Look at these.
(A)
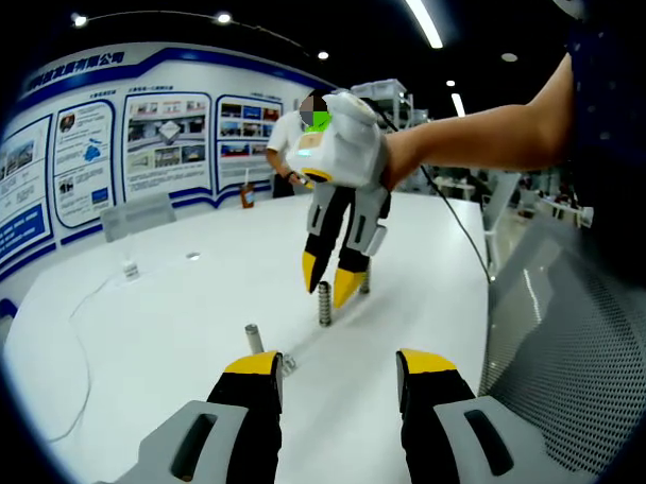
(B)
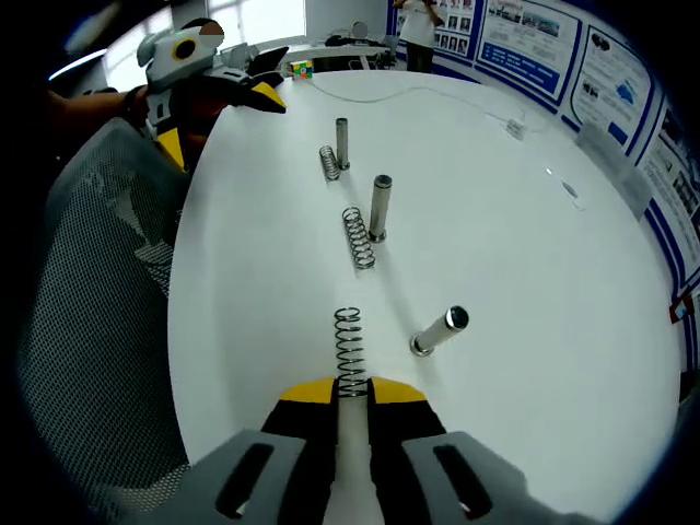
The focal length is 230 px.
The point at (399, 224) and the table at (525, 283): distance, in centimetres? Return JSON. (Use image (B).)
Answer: {"estimate_cm": 12.9}
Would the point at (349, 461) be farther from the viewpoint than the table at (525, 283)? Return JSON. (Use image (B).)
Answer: {"estimate": false}
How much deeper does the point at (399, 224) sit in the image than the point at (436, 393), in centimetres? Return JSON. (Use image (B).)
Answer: {"estimate_cm": 6.7}
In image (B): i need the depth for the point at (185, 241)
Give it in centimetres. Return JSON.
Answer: {"estimate_cm": 18.5}
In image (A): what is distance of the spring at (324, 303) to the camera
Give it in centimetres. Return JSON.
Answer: {"estimate_cm": 25.1}
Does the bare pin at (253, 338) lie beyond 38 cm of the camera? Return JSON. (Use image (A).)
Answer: {"estimate": false}
